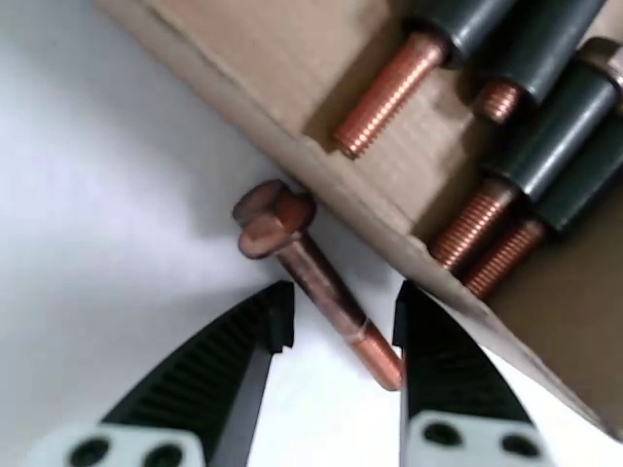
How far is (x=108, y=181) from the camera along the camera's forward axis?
10.5 cm

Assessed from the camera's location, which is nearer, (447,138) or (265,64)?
(265,64)

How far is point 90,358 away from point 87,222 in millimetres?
36

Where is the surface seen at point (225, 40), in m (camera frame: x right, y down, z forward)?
(-0.021, -0.046, 0.105)

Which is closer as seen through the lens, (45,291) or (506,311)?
(45,291)

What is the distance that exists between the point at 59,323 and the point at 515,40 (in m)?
0.14

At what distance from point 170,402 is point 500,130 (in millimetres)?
117

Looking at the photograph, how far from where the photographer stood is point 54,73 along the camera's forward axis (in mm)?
96

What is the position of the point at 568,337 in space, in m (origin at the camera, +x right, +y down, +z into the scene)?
(0.068, 0.028, 0.117)

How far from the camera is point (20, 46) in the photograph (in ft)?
0.31

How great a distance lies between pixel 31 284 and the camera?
0.10 metres

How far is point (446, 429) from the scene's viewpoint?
0.250 feet

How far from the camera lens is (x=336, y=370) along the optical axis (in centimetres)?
13.6

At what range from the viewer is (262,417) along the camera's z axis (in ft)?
0.43

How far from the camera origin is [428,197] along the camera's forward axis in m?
0.13

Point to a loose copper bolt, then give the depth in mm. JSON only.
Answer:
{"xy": [312, 267], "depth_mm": 116}

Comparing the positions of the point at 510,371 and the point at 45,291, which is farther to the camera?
the point at 510,371

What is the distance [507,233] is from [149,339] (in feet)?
0.35
